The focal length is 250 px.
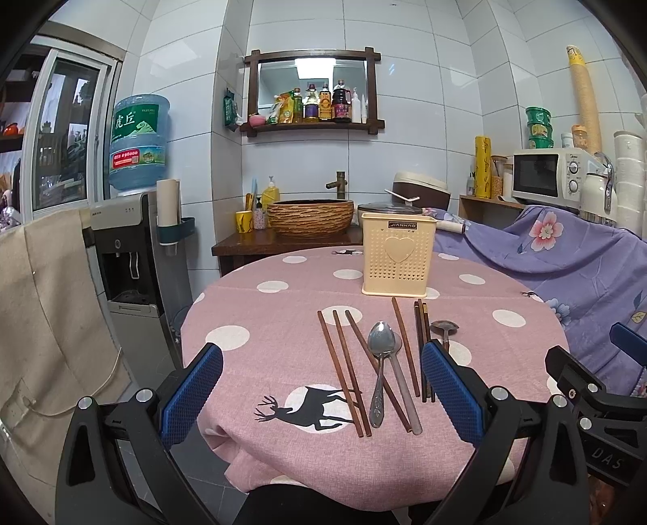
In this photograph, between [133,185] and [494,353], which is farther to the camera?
[133,185]

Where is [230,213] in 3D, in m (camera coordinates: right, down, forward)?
(-0.450, -0.285, 1.128)

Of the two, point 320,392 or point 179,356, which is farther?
point 179,356

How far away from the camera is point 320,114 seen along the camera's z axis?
1090 mm

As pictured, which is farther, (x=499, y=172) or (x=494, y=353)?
(x=499, y=172)

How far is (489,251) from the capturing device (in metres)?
0.78

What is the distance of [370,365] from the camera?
0.29 metres

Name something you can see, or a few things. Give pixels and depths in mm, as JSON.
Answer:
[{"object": "cream perforated holder", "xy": [398, 254], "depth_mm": 447}, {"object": "desk", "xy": [283, 307], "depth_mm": 442}, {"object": "single chopstick", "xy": [404, 343], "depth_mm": 327}, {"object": "steel spoon", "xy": [380, 363], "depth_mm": 282}]

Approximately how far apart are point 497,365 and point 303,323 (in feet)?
0.98

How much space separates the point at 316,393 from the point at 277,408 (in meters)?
0.05

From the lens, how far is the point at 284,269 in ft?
2.12

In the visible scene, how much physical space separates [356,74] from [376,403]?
1542 mm

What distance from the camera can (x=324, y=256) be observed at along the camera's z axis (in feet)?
2.47

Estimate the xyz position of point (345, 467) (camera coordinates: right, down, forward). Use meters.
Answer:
(0.019, 0.163, 0.159)

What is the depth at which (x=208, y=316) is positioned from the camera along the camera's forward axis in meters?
0.41

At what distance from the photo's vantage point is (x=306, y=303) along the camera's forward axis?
45.6cm

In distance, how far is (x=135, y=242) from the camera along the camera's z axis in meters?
0.69

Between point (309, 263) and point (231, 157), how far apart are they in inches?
31.43
